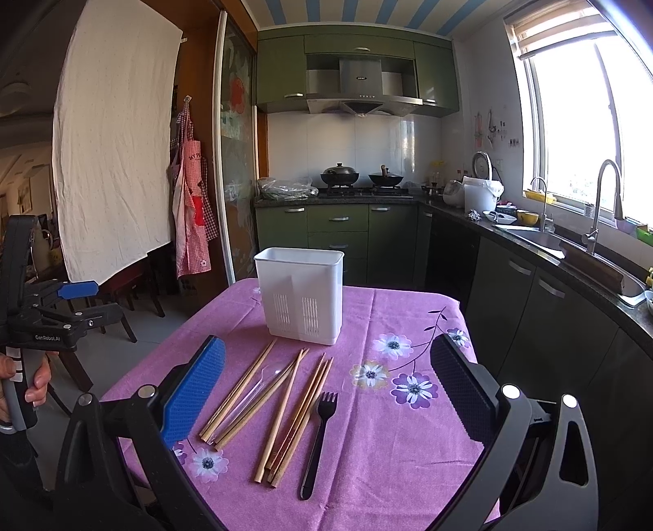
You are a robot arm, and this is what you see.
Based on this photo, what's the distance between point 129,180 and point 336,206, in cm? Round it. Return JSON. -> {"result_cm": 141}
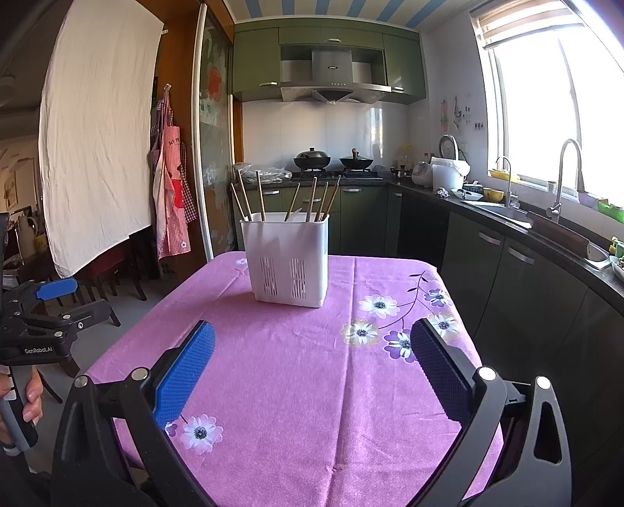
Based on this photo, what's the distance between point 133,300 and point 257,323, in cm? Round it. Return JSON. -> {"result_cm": 197}
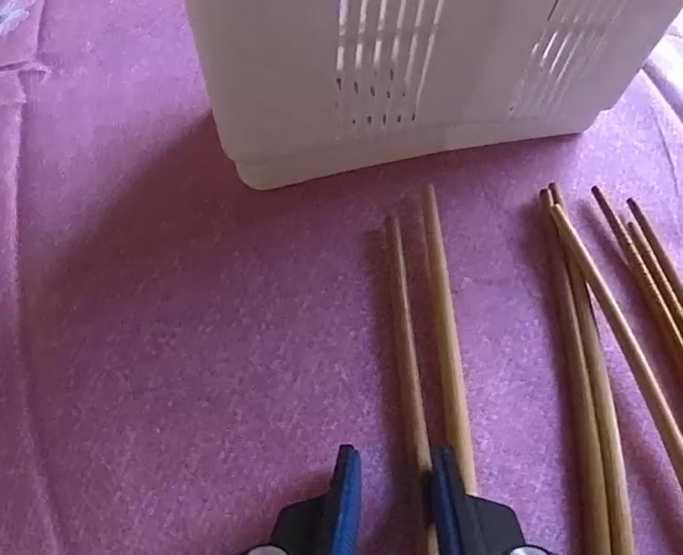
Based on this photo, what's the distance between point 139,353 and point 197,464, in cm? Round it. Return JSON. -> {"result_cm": 4}
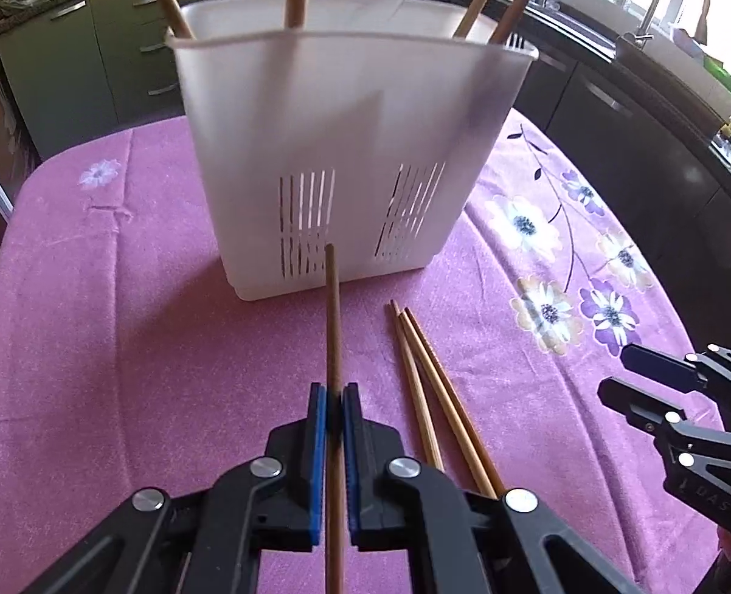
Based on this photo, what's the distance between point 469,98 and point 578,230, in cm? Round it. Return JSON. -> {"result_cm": 24}
